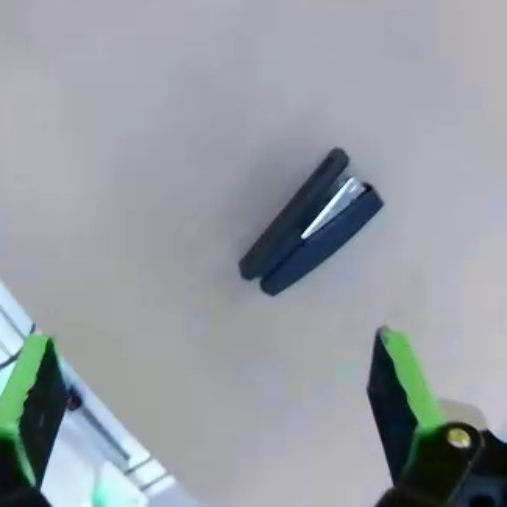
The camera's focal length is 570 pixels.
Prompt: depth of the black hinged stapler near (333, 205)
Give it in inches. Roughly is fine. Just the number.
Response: 16

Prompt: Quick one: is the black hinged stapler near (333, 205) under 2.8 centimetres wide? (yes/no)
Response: no

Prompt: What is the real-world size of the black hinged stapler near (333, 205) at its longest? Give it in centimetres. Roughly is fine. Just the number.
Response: 10

